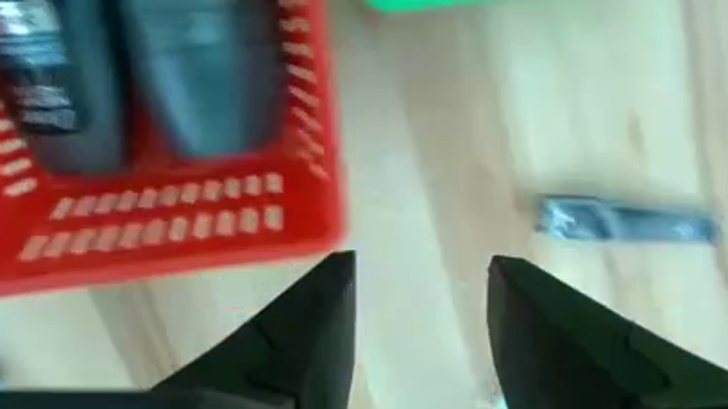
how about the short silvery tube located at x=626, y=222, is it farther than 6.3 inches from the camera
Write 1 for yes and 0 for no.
1
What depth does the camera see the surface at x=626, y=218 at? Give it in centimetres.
23.0 centimetres.
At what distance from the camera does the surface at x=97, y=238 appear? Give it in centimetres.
17.3 centimetres.
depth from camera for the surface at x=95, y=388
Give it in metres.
0.231 metres.
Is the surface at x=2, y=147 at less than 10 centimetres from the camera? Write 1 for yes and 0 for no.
0
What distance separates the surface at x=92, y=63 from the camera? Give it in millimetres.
164 millimetres.
